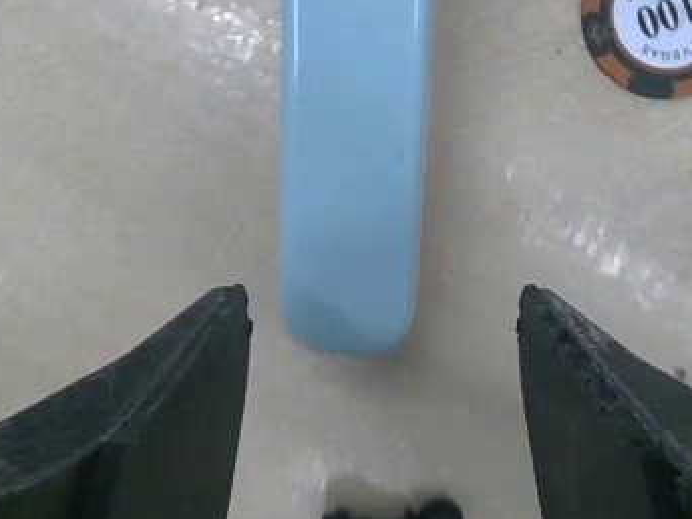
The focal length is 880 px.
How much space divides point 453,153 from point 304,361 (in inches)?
2.44

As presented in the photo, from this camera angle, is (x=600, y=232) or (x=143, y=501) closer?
(x=143, y=501)

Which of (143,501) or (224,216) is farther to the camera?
(224,216)

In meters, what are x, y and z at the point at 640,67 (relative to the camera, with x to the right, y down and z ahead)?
(0.069, -0.045, 0.199)

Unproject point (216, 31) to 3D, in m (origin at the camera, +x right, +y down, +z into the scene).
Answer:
(-0.031, -0.055, 0.209)

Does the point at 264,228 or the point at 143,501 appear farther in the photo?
the point at 264,228

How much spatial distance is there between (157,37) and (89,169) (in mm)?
36

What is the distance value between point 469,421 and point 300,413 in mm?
41

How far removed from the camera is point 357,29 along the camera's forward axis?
0.517 ft

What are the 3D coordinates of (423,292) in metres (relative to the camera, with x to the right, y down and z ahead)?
(0.019, 0.008, 0.212)

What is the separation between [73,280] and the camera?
219 millimetres

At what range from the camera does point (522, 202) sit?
0.208 metres

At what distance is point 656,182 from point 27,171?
15.3 centimetres

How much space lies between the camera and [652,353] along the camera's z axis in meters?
0.209

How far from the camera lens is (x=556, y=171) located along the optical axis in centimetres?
20.6

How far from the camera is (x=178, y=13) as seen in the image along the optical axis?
8.24 inches

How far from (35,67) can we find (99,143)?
0.024 meters

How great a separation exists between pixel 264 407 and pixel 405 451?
0.036 meters

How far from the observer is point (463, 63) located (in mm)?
205

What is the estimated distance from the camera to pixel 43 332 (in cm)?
22.1

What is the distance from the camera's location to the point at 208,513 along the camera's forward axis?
115 millimetres
